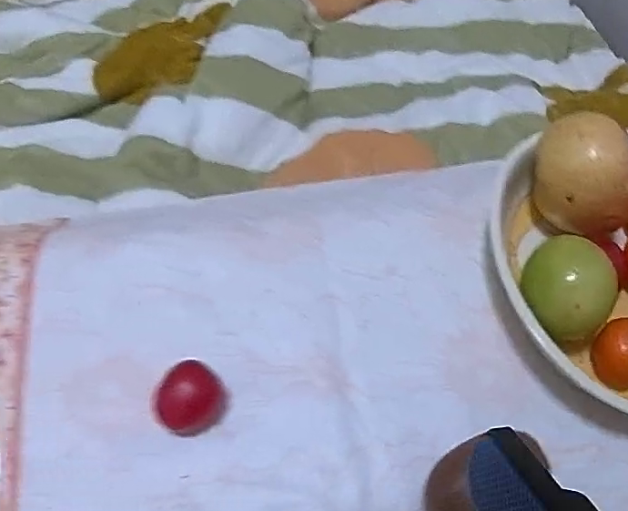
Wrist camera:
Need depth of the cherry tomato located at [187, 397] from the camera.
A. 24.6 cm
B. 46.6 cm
A.
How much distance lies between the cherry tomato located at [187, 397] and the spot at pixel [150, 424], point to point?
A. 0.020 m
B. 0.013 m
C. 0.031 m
C.
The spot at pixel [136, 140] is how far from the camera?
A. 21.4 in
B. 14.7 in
A.
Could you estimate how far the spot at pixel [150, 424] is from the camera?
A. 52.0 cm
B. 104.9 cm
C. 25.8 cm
C.
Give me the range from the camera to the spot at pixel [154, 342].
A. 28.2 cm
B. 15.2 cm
A.
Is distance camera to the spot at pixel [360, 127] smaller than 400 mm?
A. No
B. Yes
A.
